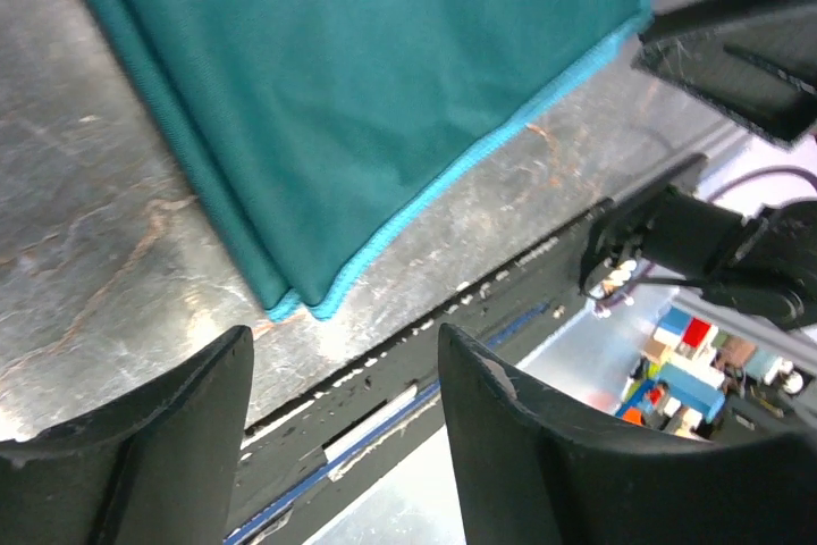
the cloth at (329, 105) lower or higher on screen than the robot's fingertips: higher
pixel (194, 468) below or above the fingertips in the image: below
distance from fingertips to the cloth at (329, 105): 2.8in
